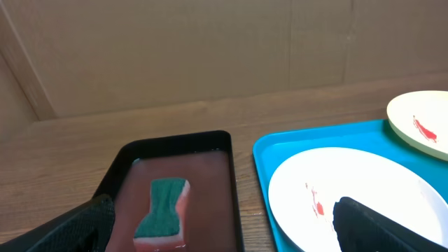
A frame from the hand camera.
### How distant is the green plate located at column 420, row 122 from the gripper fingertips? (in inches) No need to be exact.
17in.

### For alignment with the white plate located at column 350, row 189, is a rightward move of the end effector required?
Yes.

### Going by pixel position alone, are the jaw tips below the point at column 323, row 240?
No.

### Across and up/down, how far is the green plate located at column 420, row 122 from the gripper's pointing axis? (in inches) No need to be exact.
13in to the right; 3in down.

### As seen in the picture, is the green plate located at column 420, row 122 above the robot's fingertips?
Yes.

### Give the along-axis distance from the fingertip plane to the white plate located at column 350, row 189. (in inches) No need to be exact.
6in.

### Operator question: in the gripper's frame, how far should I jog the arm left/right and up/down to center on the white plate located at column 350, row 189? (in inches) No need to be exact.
6in to the right; 5in down.

